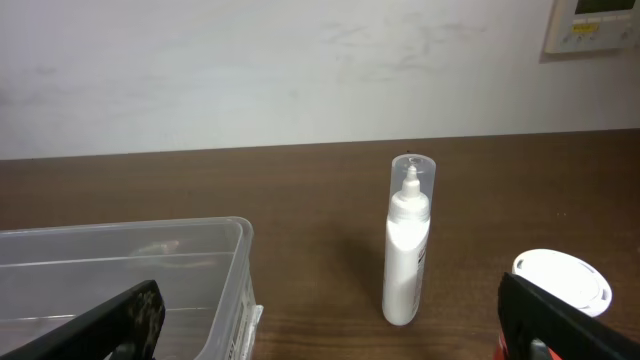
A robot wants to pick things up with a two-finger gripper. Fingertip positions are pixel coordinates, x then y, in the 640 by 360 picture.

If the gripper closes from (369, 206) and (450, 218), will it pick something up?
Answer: Yes

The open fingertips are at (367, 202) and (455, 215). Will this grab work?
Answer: Yes

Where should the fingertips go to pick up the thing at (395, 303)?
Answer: [[376, 196], [447, 205]]

